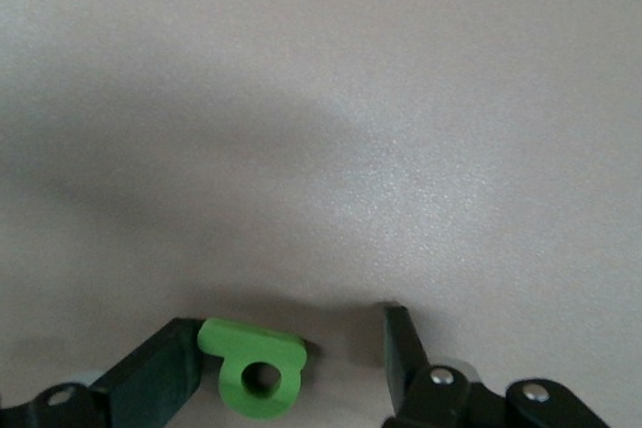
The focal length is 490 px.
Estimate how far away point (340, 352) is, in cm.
15.2
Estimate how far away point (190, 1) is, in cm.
14.9
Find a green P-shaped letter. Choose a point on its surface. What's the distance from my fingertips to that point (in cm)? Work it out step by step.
Where the fingertips would meet: pixel (289, 329), depth ≈ 16.4 cm
Green P-shaped letter: pixel (245, 345), depth ≈ 14.0 cm
Ahead = object depth - fingertip depth = 14.0 - 16.4 = -2.4 cm
Right of the fingertips ≈ -1.1 cm
Down from the fingertips ≈ -0.4 cm
Straight-line distance = sqrt(ahead^2 + right^2 + down^2) = sqrt((-2.4)^2 + (-1.1)^2 + (-0.4)^2) = 2.7 cm
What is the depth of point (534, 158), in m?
0.159
